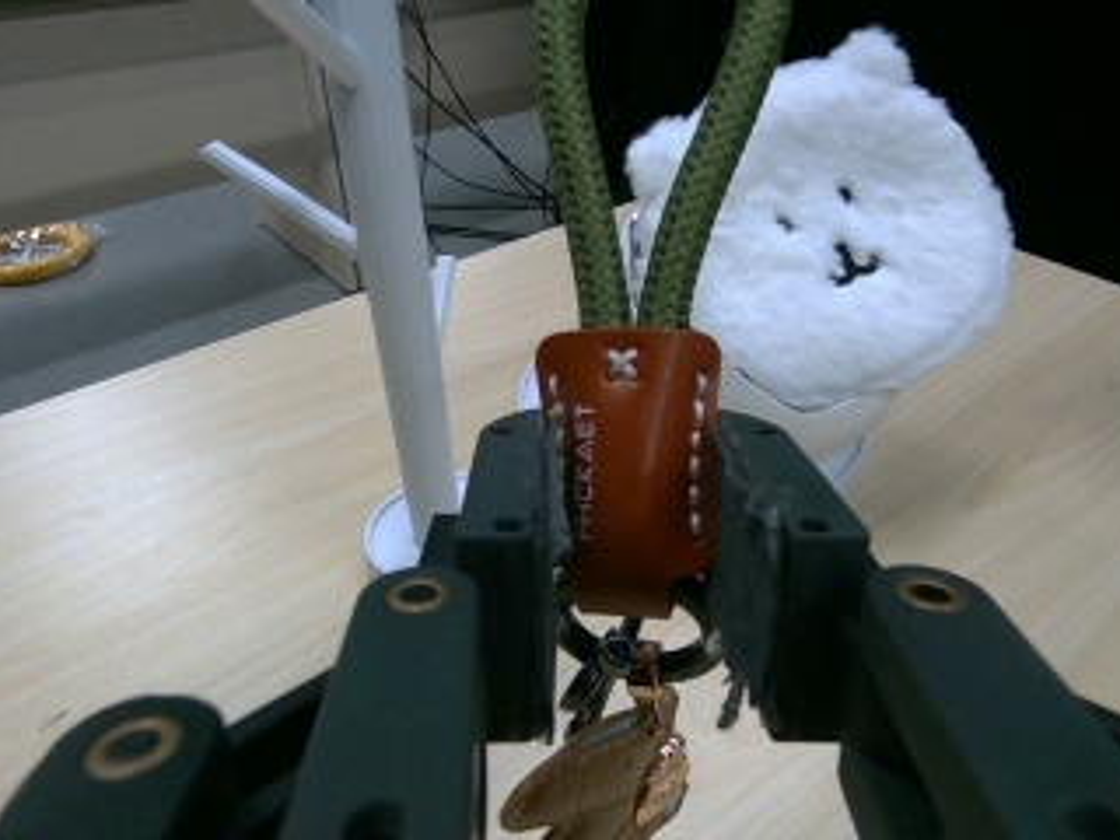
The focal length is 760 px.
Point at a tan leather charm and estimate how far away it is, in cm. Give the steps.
Location: (624, 379)
Endpoints: (628, 330), (628, 614)
Apparent size = 614 − 330 = 284 px
True size ≈ 3.6 cm
Distance from the camera = focal length × true size ÷ apparent size = 760 × 3.6 ÷ 284 = 9.6 cm
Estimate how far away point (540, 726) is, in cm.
7.9
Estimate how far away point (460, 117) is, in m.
1.762
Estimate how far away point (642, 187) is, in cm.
27.7
